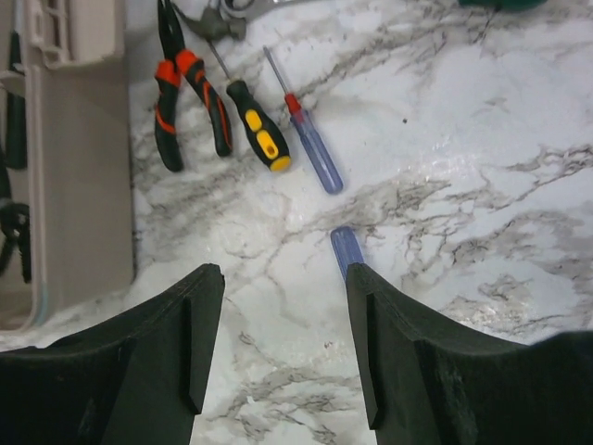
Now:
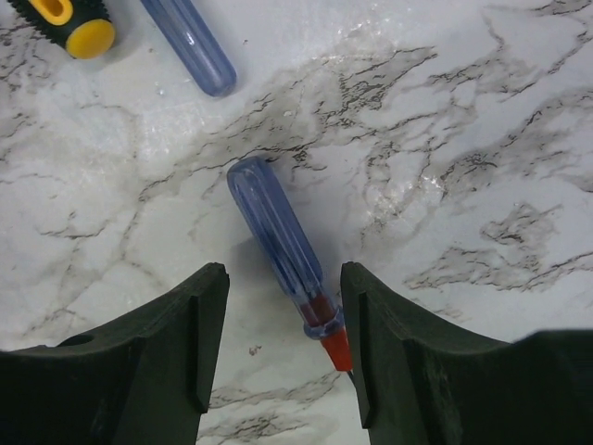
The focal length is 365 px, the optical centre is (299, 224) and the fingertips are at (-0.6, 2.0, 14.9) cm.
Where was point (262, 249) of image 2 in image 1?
[340, 278]
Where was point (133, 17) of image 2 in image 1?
[299, 155]
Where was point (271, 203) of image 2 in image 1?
[351, 250]
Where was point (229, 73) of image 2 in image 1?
[340, 184]
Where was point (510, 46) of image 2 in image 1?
[493, 184]
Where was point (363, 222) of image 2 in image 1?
[403, 272]
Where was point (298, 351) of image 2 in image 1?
[354, 351]
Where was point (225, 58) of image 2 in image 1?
[339, 177]
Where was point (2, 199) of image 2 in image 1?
[214, 232]
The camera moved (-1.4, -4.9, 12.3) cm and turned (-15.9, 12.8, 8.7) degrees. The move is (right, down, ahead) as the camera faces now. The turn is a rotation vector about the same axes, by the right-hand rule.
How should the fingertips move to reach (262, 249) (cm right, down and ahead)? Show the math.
Match in image 1: (340, 278)
Lens distortion: small
With the camera's turn undone = (340, 278) rotated by (15.9, -12.8, -8.7) degrees = (258, 175)
Shift in y = 175 − 249 = -74 px
Pixels from centre = 175 − 224 = -49 px
Depth = (focal length × move down − pixels from centre × move ahead) / shift = (365 × (-4.9) − (-49) × 12.3) / (-74) = (-1788.5 − (-602.7)) / (-74) = -1185.8 / (-74) = 16.0 cm
Right of the camera = (x − centre x) × depth / focal length = (262 − 299) × 16.0 / 365 = -1.6 cm
Down from the camera = (y − centre y) × depth / focal length = (249 − 224) × 16.0 / 365 = 1.1 cm
Offset = (right, down, depth) − fingertips = (-1.6, 1.1, 16.0) − (-0.6, 2.0, 14.9) = (-1.0, -0.9, 1.1) cm
Between the fingers? maybe
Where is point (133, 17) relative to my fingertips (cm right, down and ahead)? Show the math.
Match in image 1: (299, 155)
Lens distortion: small
With the camera's turn undone = (299, 155) rotated by (15.9, -12.8, -8.7) degrees = (191, 45)
Shift in x = 191 − 133 = 58 px
Pixels from centre = 191 − 299 = -108 px
Depth = (focal length × move right − pixels from centre × move ahead) / shift = (365 × (-1.4) − (-108) × 12.3) / 58 = (-511 − (-1328.4)) / 58 = 817.4 / 58 = 14.1 cm
Right of the camera = (x − centre x) × depth / focal length = (133 − 299) × 14.1 / 365 = -6.4 cm
Down from the camera = (y − centre y) × depth / focal length = (17 − 224) × 14.1 / 365 = -8.0 cm
Offset = (right, down, depth) − fingertips = (-6.4, -8.0, 14.1) − (-0.6, 2.0, 14.9) = (-5.8, -10.0, -0.8) cm
Between the fingers? no
